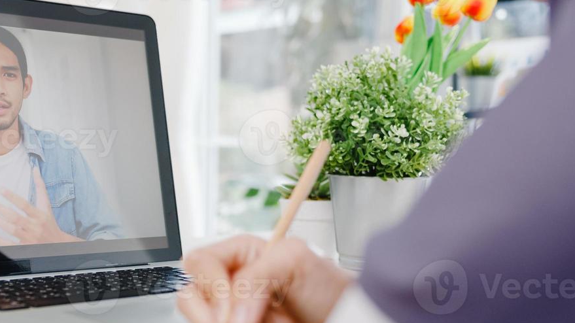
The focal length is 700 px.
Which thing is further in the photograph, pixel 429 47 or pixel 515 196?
pixel 429 47

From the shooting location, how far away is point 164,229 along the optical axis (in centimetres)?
92

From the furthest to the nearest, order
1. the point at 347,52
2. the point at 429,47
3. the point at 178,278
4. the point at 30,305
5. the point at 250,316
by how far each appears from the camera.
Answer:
the point at 347,52
the point at 429,47
the point at 178,278
the point at 30,305
the point at 250,316

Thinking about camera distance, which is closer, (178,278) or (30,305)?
(30,305)

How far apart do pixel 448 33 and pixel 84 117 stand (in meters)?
0.66

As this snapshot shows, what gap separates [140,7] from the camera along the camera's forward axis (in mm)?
3797

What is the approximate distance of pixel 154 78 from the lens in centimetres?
94

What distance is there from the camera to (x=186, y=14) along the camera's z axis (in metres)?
3.66

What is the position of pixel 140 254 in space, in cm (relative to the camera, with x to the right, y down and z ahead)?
(-19, 12, 88)

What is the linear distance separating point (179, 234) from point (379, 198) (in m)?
0.27

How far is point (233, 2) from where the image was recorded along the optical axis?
3.95 metres

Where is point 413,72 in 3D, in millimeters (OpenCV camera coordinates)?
(195, -140, 1123)

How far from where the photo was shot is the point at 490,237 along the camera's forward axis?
0.28m

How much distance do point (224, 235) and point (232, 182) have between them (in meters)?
2.53

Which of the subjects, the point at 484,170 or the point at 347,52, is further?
the point at 347,52

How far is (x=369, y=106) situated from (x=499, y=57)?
219 cm

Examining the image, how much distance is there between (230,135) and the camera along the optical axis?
13.0ft

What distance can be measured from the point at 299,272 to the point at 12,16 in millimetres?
546

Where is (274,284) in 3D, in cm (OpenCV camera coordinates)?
(-1, 9, 50)

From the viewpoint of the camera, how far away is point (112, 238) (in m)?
0.86

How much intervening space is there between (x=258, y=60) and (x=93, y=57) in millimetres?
3099

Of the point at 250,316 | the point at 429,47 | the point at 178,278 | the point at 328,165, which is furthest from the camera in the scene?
the point at 429,47

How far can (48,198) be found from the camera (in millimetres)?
819
